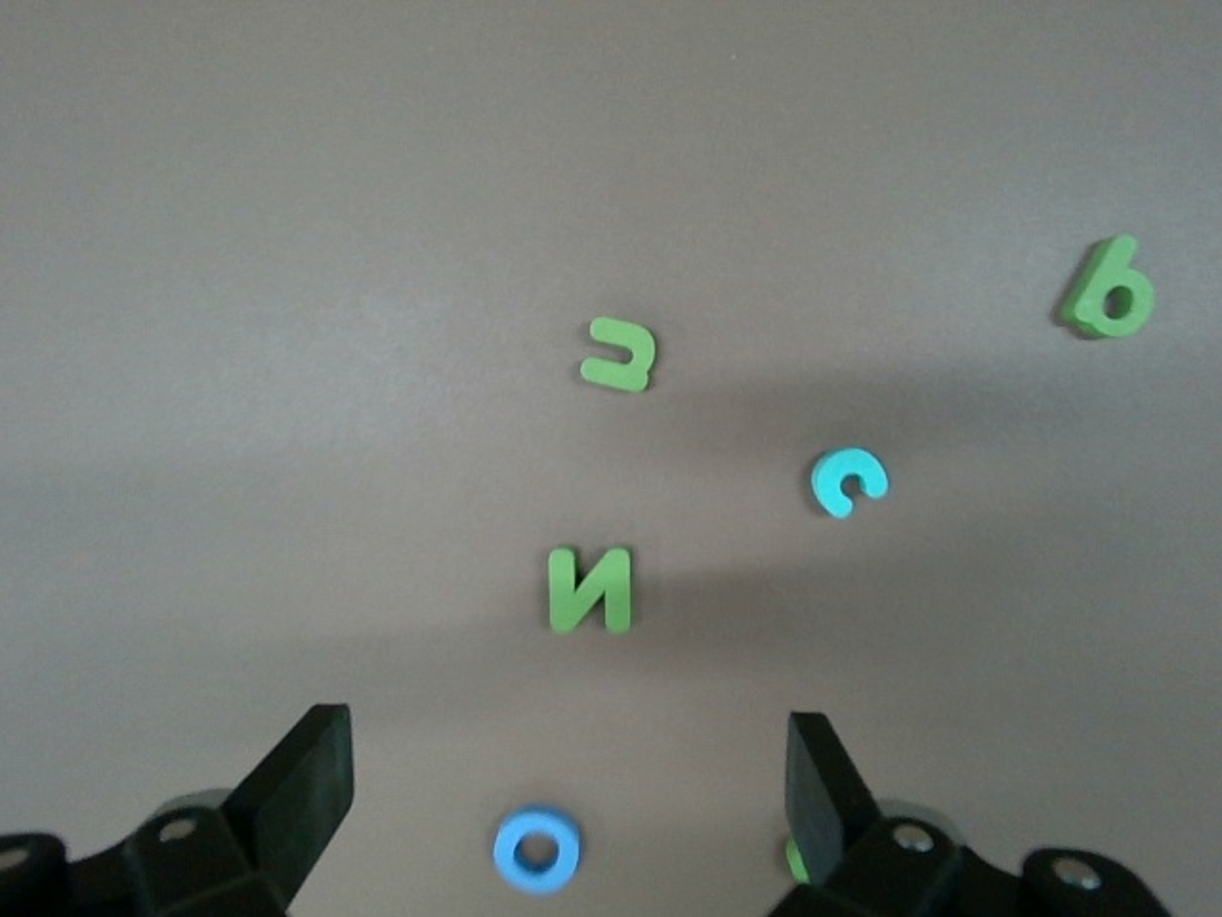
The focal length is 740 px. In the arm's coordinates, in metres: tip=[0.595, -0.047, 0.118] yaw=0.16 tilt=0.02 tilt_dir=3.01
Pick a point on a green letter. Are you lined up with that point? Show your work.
Green letter: pixel (608, 583)
Going straight down, the gripper lands at: (597, 608)
Error right in the picture ~ 0.005 m
Error up in the picture ~ 0.009 m
Picture right, in the arm's axes = (cos(yaw), sin(yaw)) = (cos(0.16), sin(0.16)) = (0.987, 0.159)
Picture up, in the arm's axes = (-sin(yaw), cos(yaw)) = (-0.159, 0.987)
Move = error right * picture right + error up * picture up = 0.005 * (0.987, 0.159) + 0.009 * (-0.159, 0.987) = (0.004, 0.010) m
Target = tip + move = (0.595, -0.047) + (0.004, 0.010) = (0.599, -0.037) m
Distance to move = sqrt(0.004**2 + 0.010**2) = 0.011 m
Lined up (within 0.02 m)? 0.011 < 0.02, so yes
